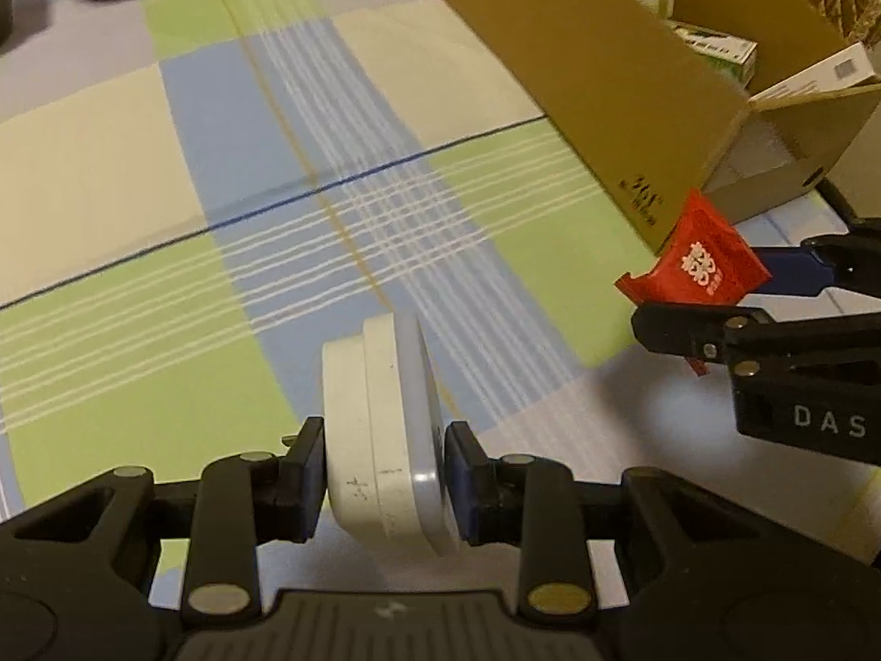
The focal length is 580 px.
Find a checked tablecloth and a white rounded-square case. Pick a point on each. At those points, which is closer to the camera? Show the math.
Checked tablecloth: pixel (92, 232), depth ≈ 31.3 cm
White rounded-square case: pixel (384, 435), depth ≈ 13.2 cm
Comparison: 13.2 < 31.3
Closer: white rounded-square case
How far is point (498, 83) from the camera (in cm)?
41.6
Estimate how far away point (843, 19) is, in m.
0.56
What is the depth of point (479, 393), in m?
0.28
